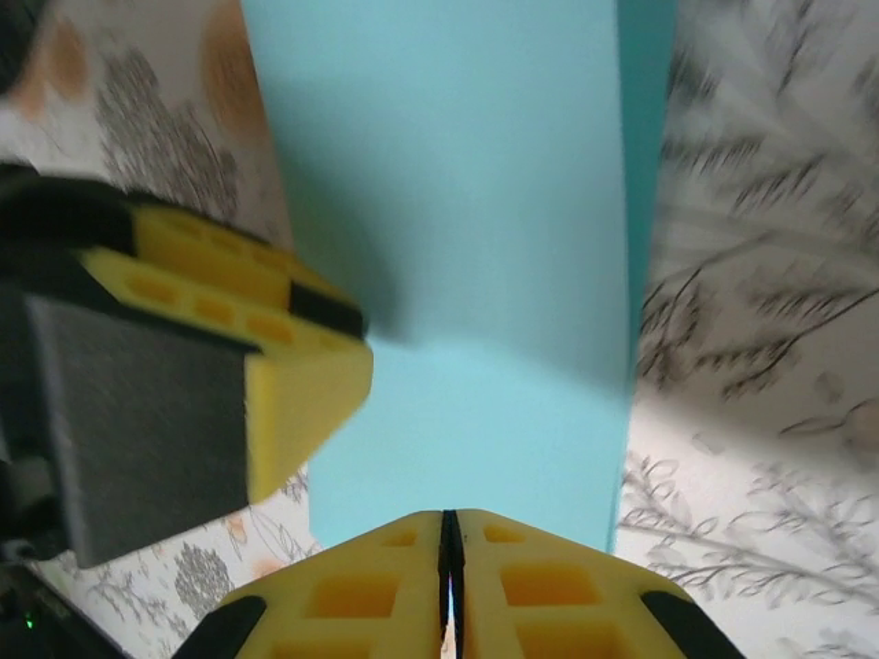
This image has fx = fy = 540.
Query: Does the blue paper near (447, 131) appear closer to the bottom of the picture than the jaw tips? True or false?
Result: False.
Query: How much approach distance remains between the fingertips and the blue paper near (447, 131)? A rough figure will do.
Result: 6cm.
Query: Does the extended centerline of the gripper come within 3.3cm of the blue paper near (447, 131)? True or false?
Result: False.
